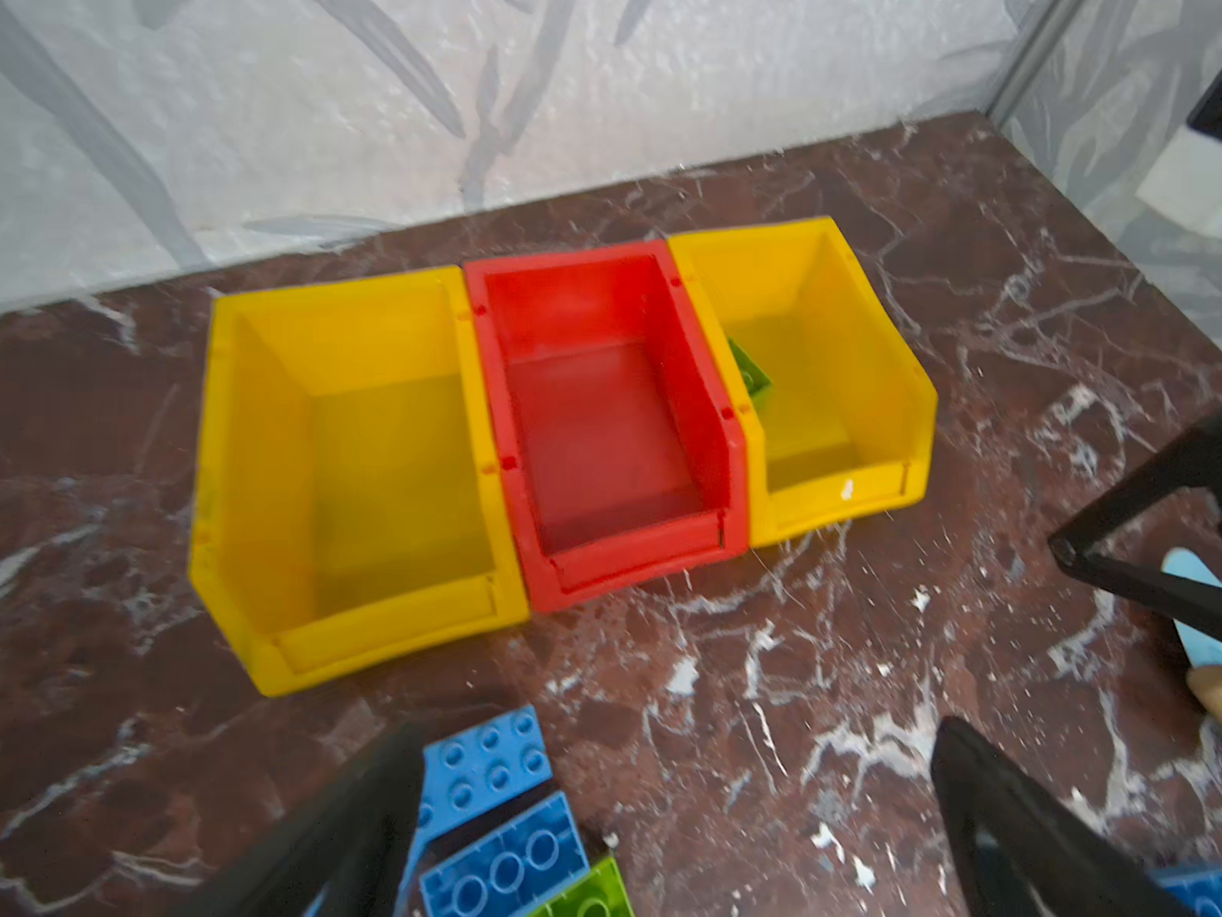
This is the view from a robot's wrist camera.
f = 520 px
Prompt: Reading the scene left to right like a line of text, which comes first, the wooden handle or the blue lego at (529, 857)?
Response: the blue lego

Prompt: When the blue lego at (529, 857) is pulled away from the wooden handle, which side of the blue lego at (529, 857) goes last, left or right?
Response: right

Prompt: Measuring in pixels up from the bottom edge of the photo, is the blue lego at (529, 857) at a greater height than the wooden handle?
Response: no

Prompt: Would a person facing the camera need to reach to their left to get the yellow bin at (351, 536)?
Response: no

Prompt: If the camera swivels sideways, in which direction, left or right, does the yellow bin at (351, 536) get centred before it is lost?
Response: left

